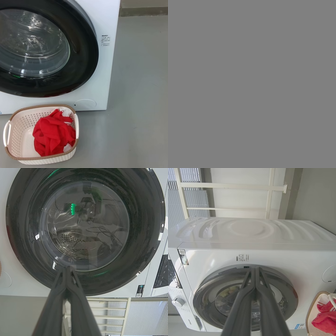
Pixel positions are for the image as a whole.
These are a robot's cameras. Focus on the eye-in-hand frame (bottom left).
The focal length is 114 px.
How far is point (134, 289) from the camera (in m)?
0.43
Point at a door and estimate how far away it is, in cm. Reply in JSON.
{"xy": [23, 245], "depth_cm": 36.8}
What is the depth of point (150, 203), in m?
0.27
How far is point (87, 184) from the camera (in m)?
0.32
